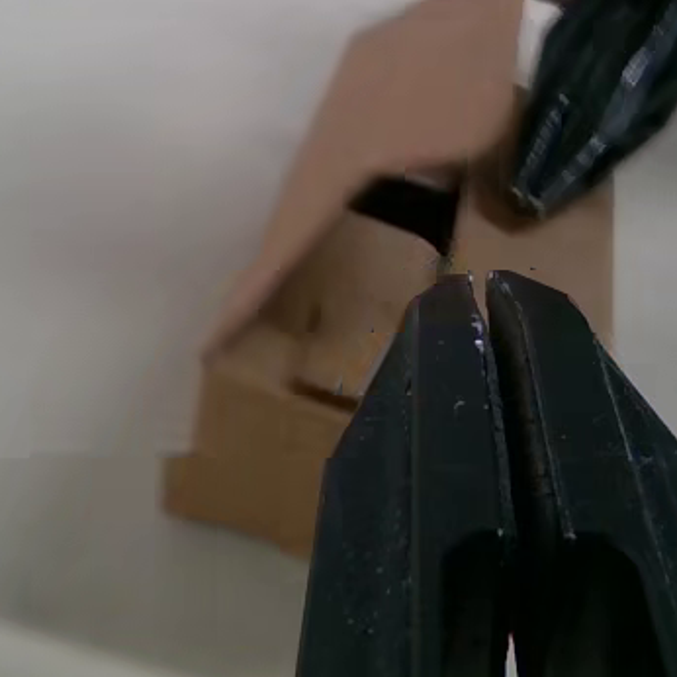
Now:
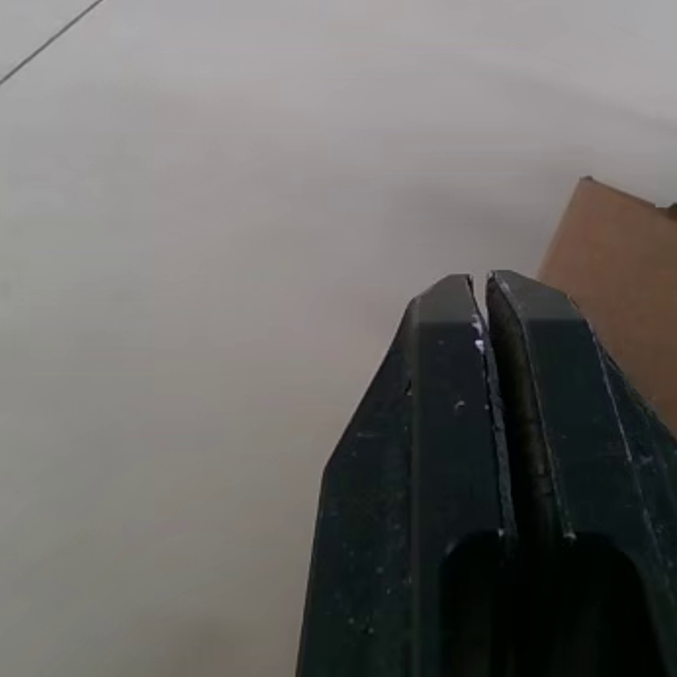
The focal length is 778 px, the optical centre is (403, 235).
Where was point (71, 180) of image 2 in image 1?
out of view
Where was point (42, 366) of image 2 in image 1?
out of view
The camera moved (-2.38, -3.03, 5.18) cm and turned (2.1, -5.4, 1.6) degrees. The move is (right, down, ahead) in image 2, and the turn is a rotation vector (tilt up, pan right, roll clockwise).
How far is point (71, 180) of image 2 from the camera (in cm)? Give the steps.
Same point in image 1: out of view, so can't triangulate
Depth by eye ≈ 19.7 cm
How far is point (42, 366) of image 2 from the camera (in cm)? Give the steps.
Same point in image 1: out of view, so can't triangulate
Depth by eye ≈ 15.8 cm
